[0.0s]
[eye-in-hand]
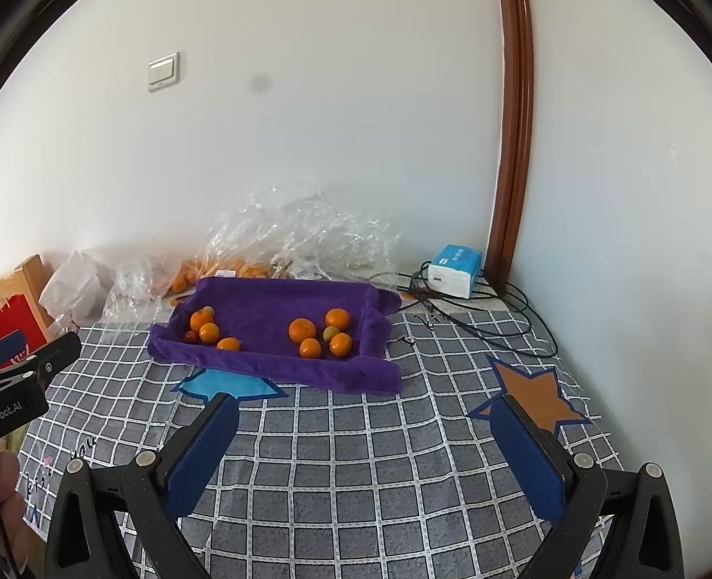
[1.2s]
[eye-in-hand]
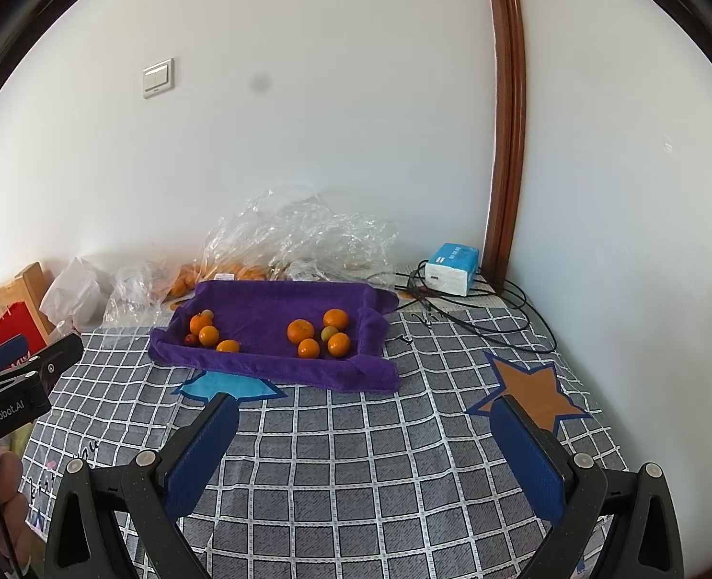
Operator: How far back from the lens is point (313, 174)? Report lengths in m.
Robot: 0.606 m
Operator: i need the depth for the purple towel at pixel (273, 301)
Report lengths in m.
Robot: 0.545 m
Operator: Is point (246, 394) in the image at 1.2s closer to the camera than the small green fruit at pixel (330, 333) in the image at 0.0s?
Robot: Yes
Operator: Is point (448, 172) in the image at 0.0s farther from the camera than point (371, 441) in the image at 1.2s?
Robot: Yes
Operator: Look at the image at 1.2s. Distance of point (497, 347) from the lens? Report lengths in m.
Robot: 0.424 m
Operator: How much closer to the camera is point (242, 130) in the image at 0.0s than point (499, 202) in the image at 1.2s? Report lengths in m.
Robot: 0.084 m
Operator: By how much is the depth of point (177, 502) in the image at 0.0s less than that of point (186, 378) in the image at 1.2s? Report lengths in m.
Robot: 0.320 m
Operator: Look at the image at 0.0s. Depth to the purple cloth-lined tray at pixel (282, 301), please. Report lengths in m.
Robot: 0.537 m
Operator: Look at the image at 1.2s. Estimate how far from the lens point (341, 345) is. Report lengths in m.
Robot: 0.410 m
